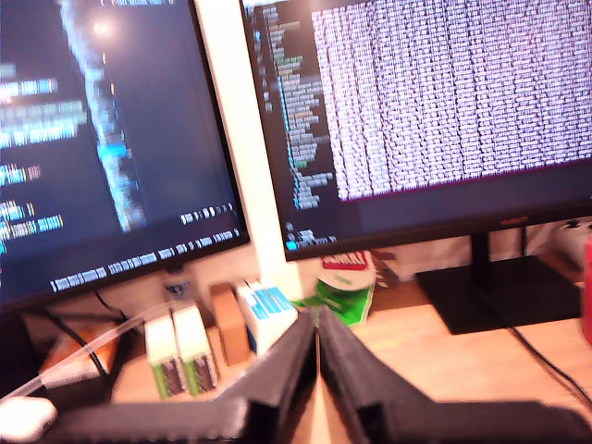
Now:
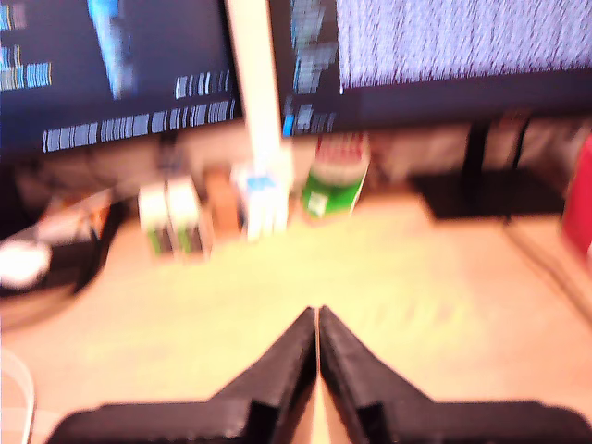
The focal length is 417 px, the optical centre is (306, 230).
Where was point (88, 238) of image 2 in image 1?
[96, 373]
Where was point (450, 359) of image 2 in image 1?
out of view
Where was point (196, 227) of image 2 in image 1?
[204, 355]
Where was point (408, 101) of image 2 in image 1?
[406, 207]
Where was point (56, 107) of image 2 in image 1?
[66, 245]
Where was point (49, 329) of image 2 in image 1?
out of view
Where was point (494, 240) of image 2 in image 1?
[516, 346]
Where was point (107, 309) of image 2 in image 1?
out of view
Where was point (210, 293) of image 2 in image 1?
out of view
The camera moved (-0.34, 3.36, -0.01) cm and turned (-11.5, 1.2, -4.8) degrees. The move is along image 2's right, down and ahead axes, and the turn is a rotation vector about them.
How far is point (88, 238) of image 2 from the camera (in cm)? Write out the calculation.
Match in image 1: (96, 373)
Lens distortion: small
Corrected for the turn = (96, 373) rotated by (11.5, -1.2, 4.8) degrees = (87, 268)
Shift in y = 268 - 238 = 30 px
Pixels from centre = 268 - 230 = 38 px
Depth = (focal length * move down - pixels from centre * move ahead) / shift = (417 * 3.36 - 38 * (-0.01)) / 30 = (1401.12 - (-0.38)) / 30 = 1401.5 / 30 = 46.7 cm
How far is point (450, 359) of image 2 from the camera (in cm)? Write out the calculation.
Match in image 1: out of view, so can't triangulate
Depth by eye: about 30.0 cm
